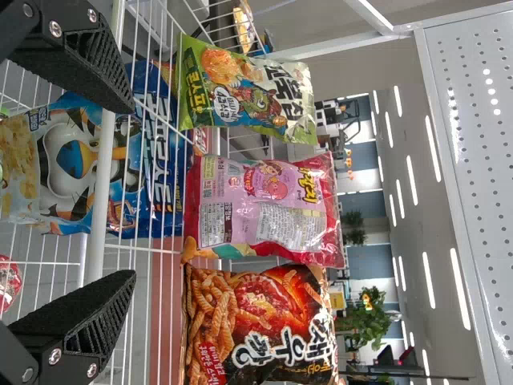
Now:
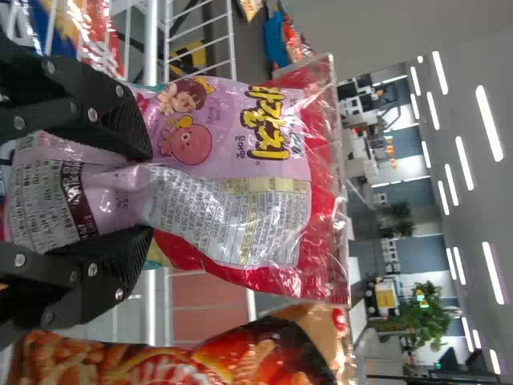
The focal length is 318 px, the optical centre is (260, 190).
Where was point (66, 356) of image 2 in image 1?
[209, 272]
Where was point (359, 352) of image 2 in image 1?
hidden
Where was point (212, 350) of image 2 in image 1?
[271, 272]
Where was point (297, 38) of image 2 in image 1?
hidden
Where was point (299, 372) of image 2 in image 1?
[306, 282]
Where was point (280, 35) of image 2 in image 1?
hidden
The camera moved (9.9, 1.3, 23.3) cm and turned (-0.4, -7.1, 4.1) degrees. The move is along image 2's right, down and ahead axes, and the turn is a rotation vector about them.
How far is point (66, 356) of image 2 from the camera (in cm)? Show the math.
Match in image 1: (209, 272)
Lens distortion: small
With the camera's turn undone = (209, 272) rotated by (0.4, 7.1, -4.1) degrees = (255, 271)
Parallax in x = 255 - 66 = 189 px
Pixels from centre = 255 - 260 = -5 px
Depth = (focal length * move right - pixels from centre * move ahead) / parallax = (318 * 9.9 - (-5) * 23.3) / 189 = (3148.2 - (-116.5)) / 189 = 3264.7 / 189 = 17.3 cm
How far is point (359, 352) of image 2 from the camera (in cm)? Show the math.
Match in image 1: hidden, so can't triangulate
Depth: about 486.8 cm
